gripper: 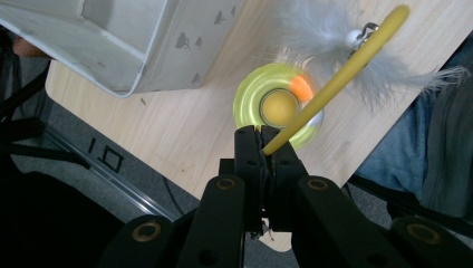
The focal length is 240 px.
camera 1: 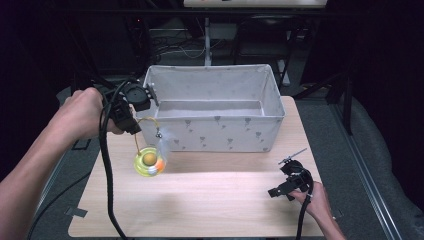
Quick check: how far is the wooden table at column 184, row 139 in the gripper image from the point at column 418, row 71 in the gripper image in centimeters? 39.0
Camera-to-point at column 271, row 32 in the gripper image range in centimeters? 37.8
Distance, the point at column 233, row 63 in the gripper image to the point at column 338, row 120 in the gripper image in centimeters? 19.4
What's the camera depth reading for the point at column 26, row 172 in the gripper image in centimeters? 140.8
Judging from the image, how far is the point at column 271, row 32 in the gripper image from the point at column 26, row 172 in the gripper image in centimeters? 169.3
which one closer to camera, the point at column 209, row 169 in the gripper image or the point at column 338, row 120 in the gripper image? point at column 338, row 120 in the gripper image
